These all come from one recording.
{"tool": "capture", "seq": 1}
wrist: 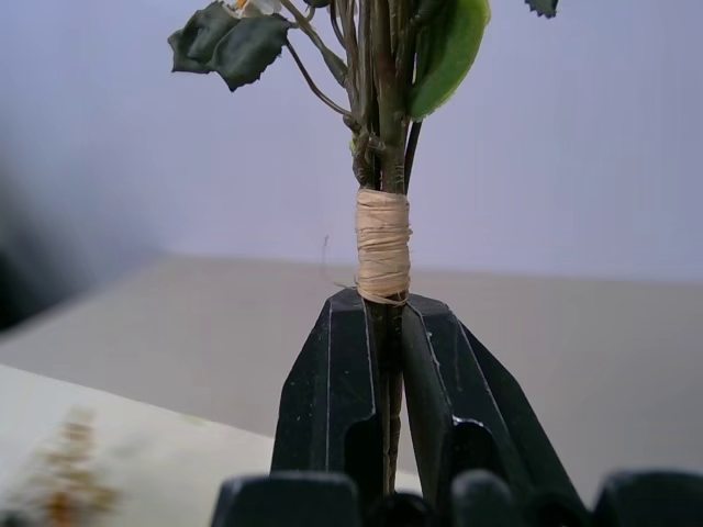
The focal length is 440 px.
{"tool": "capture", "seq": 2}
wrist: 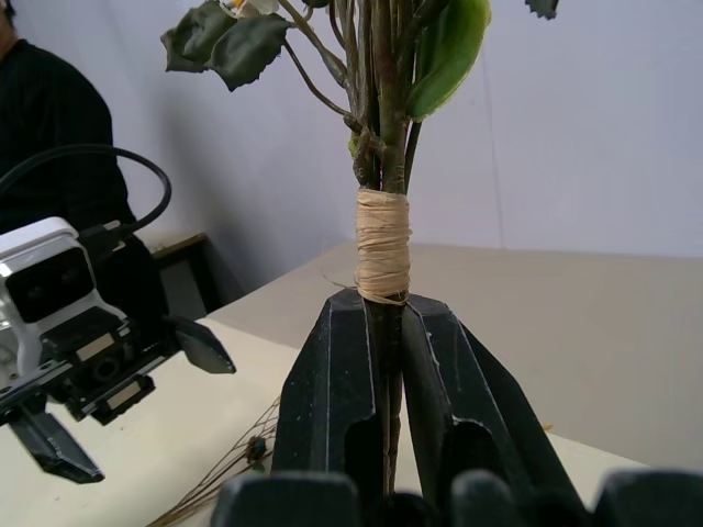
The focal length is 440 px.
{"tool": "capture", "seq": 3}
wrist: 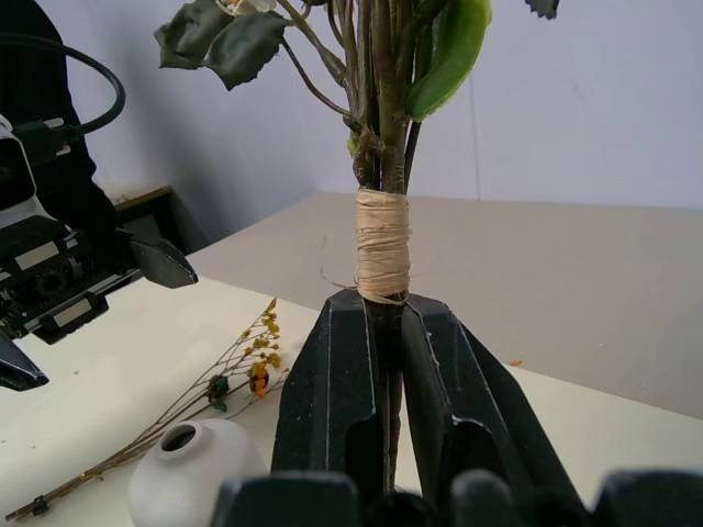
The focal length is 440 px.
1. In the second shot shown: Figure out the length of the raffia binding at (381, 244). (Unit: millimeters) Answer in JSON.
{"result_mm": 23}
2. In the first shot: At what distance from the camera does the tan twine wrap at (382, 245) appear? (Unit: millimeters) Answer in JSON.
{"result_mm": 91}
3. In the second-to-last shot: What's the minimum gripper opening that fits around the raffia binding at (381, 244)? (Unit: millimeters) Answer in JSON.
{"result_mm": 11}
